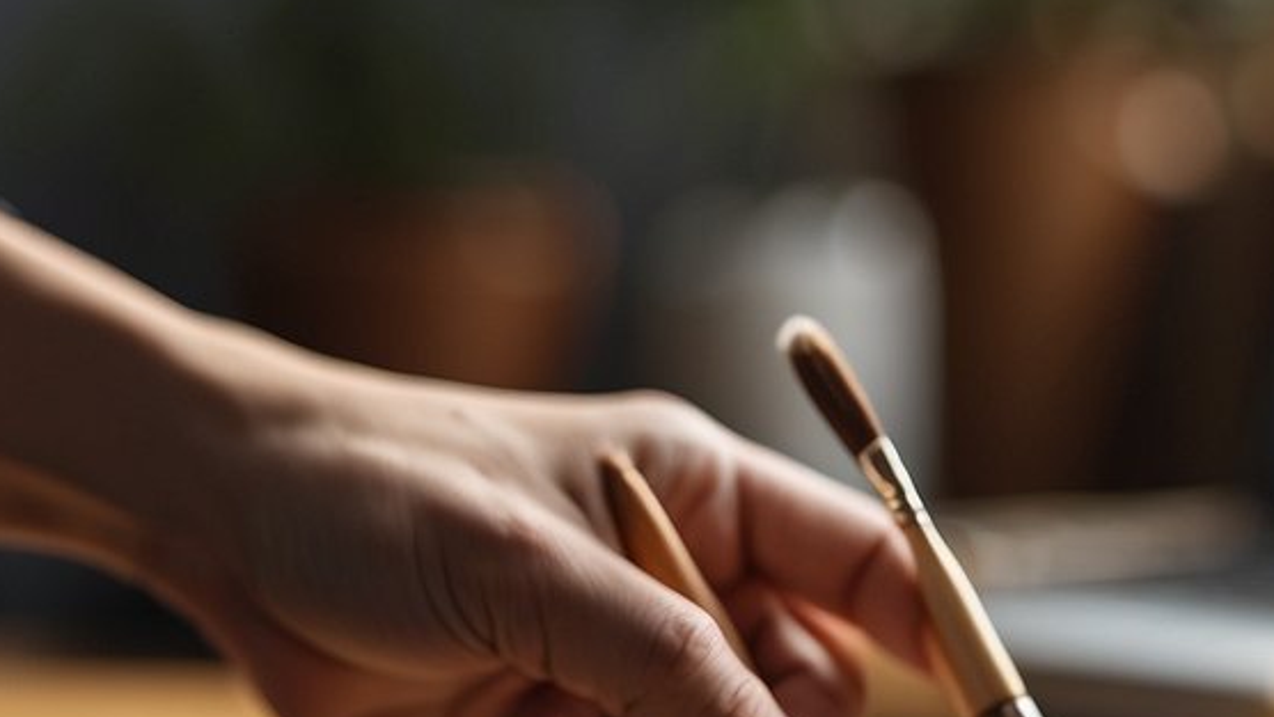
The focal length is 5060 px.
(1) distance camera the terracotta pot near (1029, 259)
Solution: 1.88m
